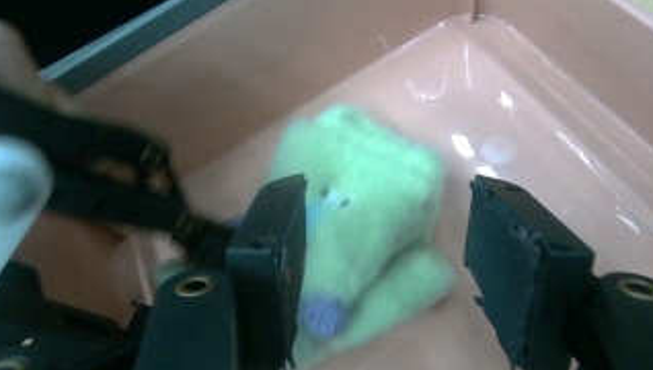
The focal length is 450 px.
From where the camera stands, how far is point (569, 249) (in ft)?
0.217

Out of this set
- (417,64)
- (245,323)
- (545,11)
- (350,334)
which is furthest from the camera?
(417,64)

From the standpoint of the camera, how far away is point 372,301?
0.158 metres

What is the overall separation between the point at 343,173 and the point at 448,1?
131 mm

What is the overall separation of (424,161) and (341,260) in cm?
4.6

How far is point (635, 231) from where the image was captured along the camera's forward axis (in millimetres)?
176

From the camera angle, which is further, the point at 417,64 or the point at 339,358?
the point at 417,64

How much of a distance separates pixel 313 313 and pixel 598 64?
16.2cm

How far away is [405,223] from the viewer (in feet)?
0.517

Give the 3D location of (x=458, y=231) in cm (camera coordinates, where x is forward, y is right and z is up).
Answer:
(19.6, 5.9, -2.1)

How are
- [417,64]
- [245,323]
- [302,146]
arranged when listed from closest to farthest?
[245,323]
[302,146]
[417,64]

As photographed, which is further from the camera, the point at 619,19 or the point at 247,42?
the point at 247,42

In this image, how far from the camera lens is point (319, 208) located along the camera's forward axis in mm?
167

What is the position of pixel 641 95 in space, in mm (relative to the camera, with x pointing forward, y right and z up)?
(178, 130, 37)

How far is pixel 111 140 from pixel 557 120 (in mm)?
189

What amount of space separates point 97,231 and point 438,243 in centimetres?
17.3

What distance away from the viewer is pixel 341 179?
170 millimetres

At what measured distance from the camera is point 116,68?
192 mm

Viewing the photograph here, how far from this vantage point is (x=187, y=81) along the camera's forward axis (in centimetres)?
20.9

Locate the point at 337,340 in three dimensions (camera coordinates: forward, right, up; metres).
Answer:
(0.154, 0.004, -0.054)

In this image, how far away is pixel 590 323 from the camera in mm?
61

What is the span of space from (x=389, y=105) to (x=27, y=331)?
184 mm

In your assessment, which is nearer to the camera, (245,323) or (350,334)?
(245,323)
